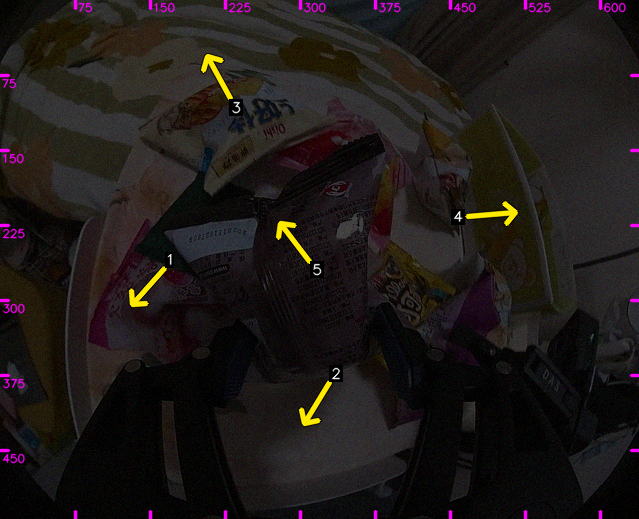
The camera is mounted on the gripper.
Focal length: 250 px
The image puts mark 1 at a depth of 100 millimeters.
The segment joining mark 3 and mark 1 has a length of 615 millimeters.
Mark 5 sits 92 millimeters from the camera.
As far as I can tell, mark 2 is 159 millimeters from the camera.
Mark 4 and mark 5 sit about 283 millimeters from each other.
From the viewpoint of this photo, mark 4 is 223 millimeters away.
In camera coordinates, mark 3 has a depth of 424 millimeters.
